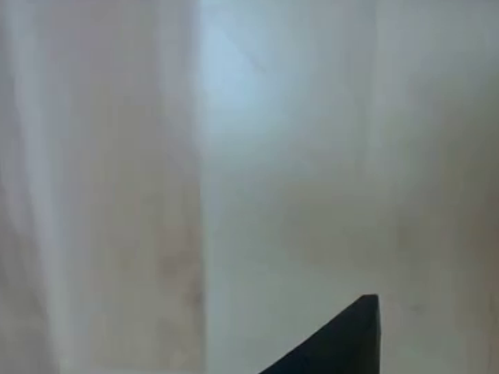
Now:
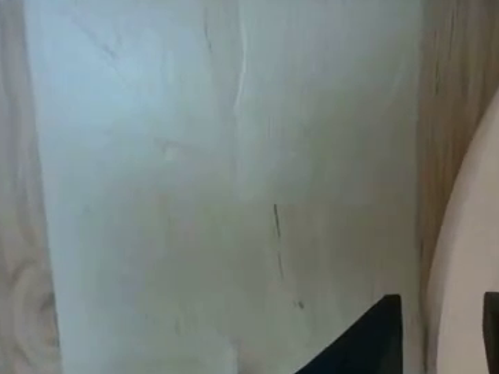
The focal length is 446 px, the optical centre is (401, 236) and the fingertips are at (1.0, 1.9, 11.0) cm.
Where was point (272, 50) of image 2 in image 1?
[404, 59]
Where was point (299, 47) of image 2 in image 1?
[431, 55]
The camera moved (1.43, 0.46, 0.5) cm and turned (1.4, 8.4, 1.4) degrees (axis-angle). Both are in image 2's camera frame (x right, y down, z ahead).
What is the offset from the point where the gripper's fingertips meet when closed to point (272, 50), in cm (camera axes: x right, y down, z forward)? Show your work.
In image 1: (404, 59)
Lens distortion: small
With the camera's turn undone = (404, 59) rotated by (-1.4, -8.4, -1.4) degrees = (334, 71)
Parallax in x = 334 - 272 = 62 px
Pixels from centre = 334 - 401 = -67 px
Depth = (focal length * move right - pixels from centre * move ahead) / parallax = (446 * 1.43 - (-67) * 0.5) / 62 = (637.78 - (-33.5)) / 62 = 671.28 / 62 = 10.8 cm
Right of the camera = (x - centre x) * depth / focal length = (272 - 401) * 10.8 / 446 = -3.1 cm
Down from the camera = (y - centre y) * depth / focal length = (50 - 236) * 10.8 / 446 = -4.5 cm
From the fingertips = (right, down, depth) - fingertips = (-3.1, -4.5, 10.8) - (1.0, 1.9, 11.0) = (-4.1, -6.4, -0.2) cm
Between the fingers? no
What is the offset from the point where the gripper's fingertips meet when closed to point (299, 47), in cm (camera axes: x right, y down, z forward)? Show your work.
In image 1: (431, 55)
Lens distortion: small
With the camera's turn undone = (431, 55) rotated by (-1.4, -8.4, -1.4) degrees = (361, 67)
Parallax in x = 361 - 299 = 62 px
Pixels from centre = 361 - 401 = -40 px
Depth = (focal length * move right - pixels from centre * move ahead) / parallax = (446 * 1.43 - (-40) * 0.5) / 62 = (637.78 - (-20)) / 62 = 657.78 / 62 = 10.6 cm
Right of the camera = (x - centre x) * depth / focal length = (299 - 401) * 10.6 / 446 = -2.4 cm
Down from the camera = (y - centre y) * depth / focal length = (47 - 236) * 10.6 / 446 = -4.5 cm
From the fingertips = (right, down, depth) - fingertips = (-2.4, -4.5, 10.6) - (1.0, 1.9, 11.0) = (-3.4, -6.4, -0.4) cm
Between the fingers? no
